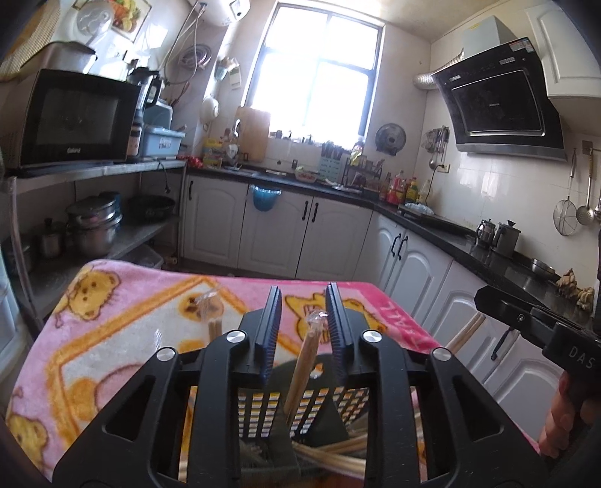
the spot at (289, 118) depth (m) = 1.87
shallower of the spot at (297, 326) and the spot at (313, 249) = spot at (297, 326)
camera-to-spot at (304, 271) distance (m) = 1.60
